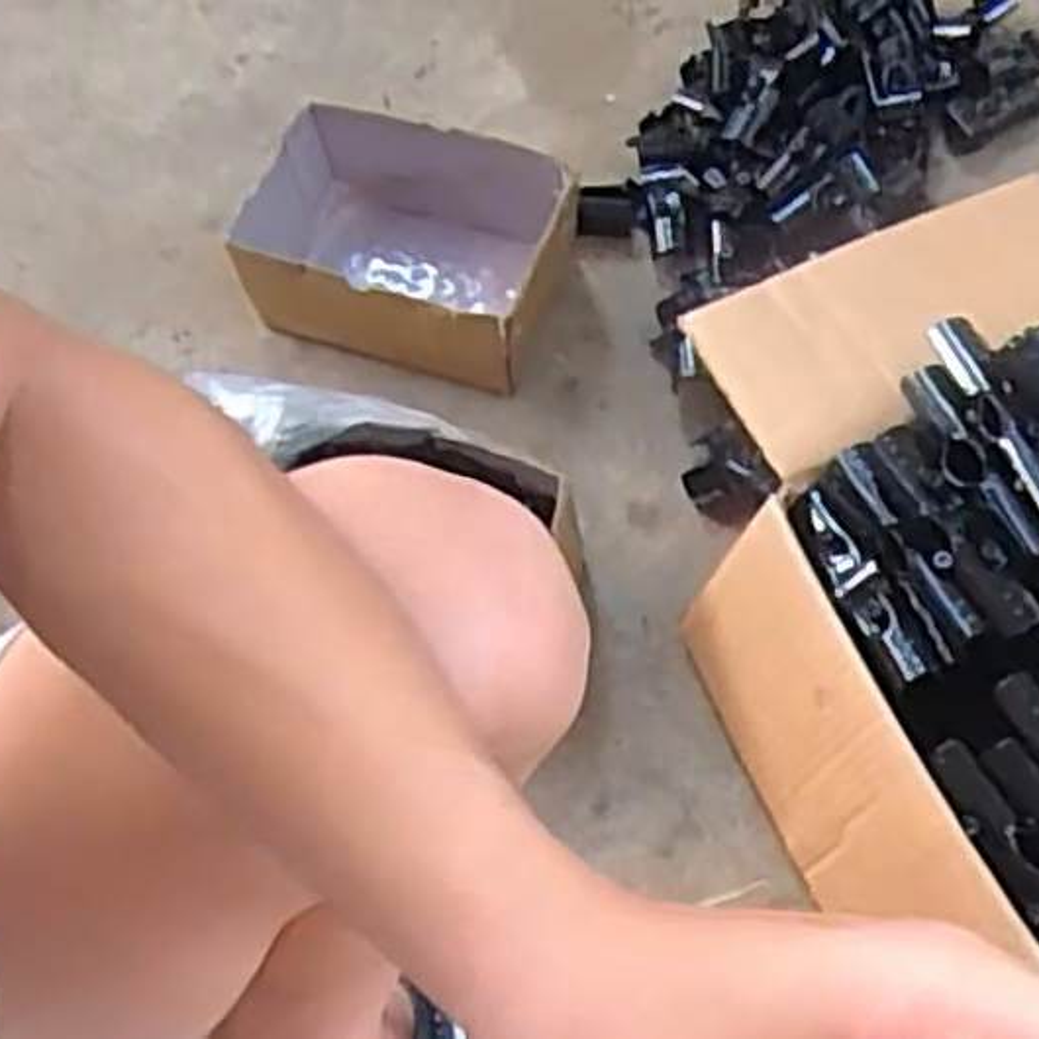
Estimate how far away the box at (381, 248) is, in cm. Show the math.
Opposite edges: (248, 197), (560, 283)
Actual size ≈ 22.8 cm
Apparent size = √((560 - 248)² + (283 - 197)²) = 324 px
Focal length ≈ 1280 px
Depth = focal length · actual size / apparent size = 1280 · 22.8 / 324 = 90.1 cm
